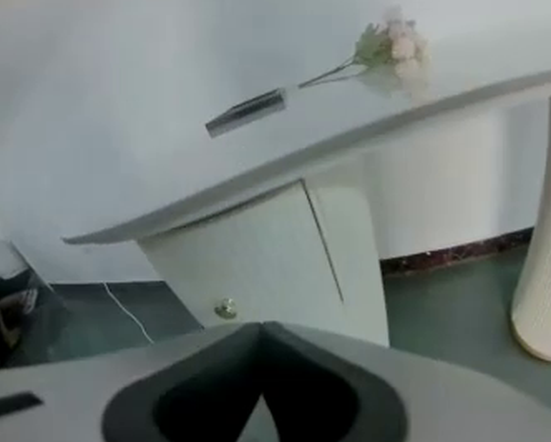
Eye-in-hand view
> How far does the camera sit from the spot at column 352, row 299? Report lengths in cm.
It's 41.2 centimeters away.
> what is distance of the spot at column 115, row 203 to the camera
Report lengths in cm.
I'd estimate 104.1 centimeters.
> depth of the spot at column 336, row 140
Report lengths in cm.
Its depth is about 15.5 centimeters.
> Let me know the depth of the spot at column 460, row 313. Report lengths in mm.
Estimated at 767 millimeters.
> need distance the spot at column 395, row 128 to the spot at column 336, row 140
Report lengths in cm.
About 4.2 centimeters.
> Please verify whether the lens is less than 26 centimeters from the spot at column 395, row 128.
yes
